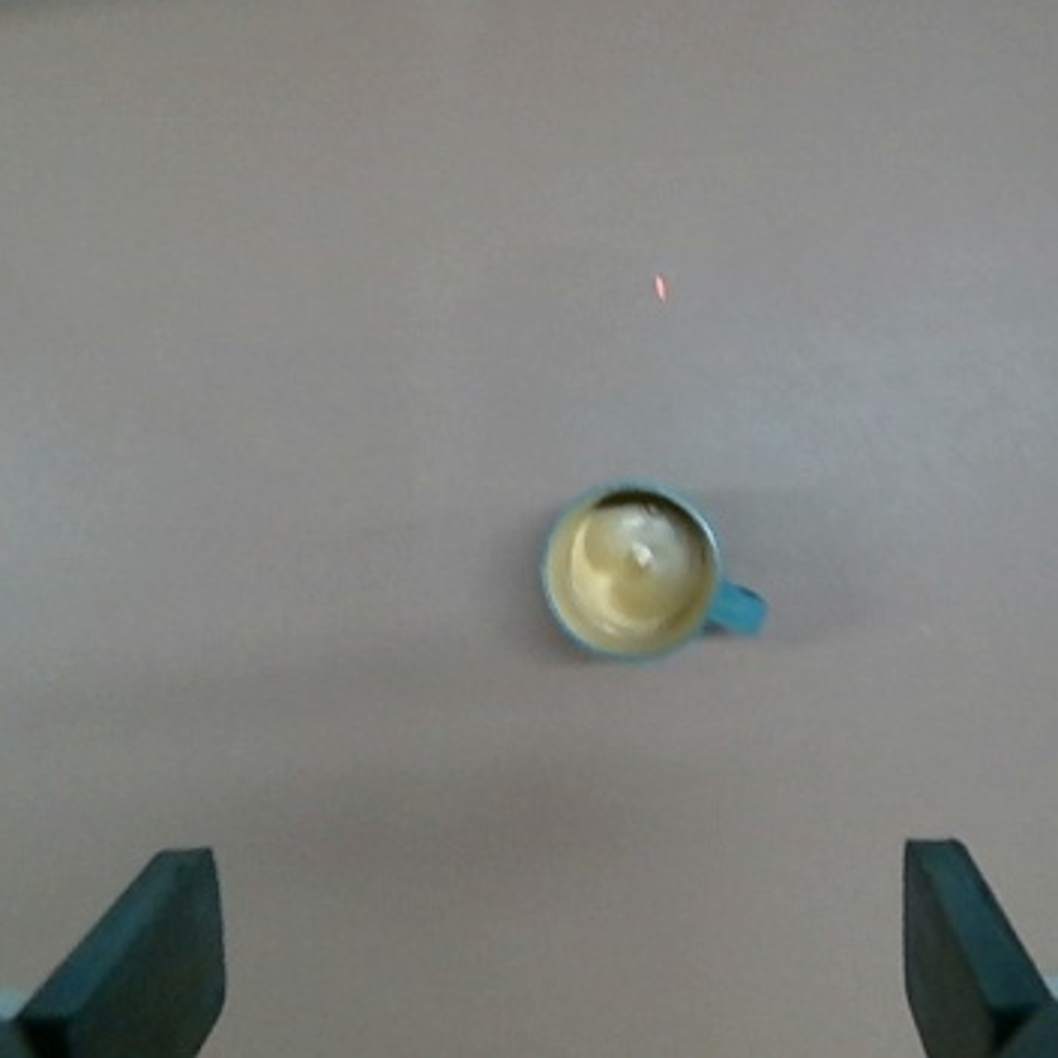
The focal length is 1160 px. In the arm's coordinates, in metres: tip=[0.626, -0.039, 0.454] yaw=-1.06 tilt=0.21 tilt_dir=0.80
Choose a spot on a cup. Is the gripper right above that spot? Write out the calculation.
Cup: pixel (636, 585)
Where the gripper would land: (663, 628)
Offset right in the picture ≈ -0.014 m
Offset up in the picture ≈ 0.022 m
Picture right, in the arm's axes = (cos(yaw), sin(yaw)) = (cos(-1.06), sin(-1.06)) = (0.489, -0.872)
Picture up, in the arm's axes = (-sin(yaw), cos(yaw)) = (0.872, 0.489)
Move = offset right × picture right + offset up × picture up = -0.014 × (0.489, -0.872) + 0.022 × (0.872, 0.489) = (0.012, 0.023) m
New position = tip + move = (0.626, -0.039) + (0.012, 0.023) = (0.638, -0.016) m
Distance to move = √(0.012² + 0.023²) = 0.026 m
Lined up (within 0.02 m)? 0.026 ≥ 0.02, so no
